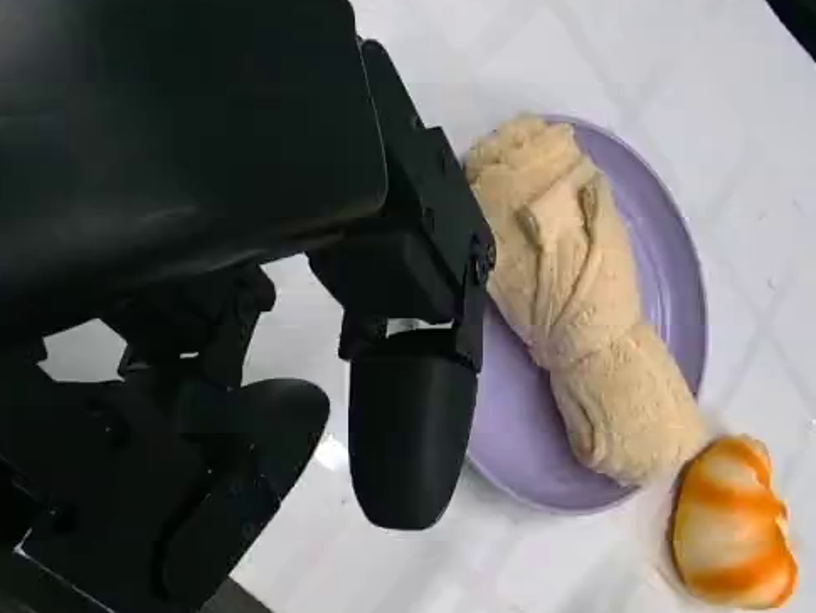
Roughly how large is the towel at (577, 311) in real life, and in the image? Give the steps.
Real size ≈ 18.5 cm
Edges: (505, 125), (645, 483)
Size in pixels = √((645 − 505)² + (483 − 125)²) = 384 px
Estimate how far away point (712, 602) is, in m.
0.391
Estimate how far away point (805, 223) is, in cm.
48.2
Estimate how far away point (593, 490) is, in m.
0.341
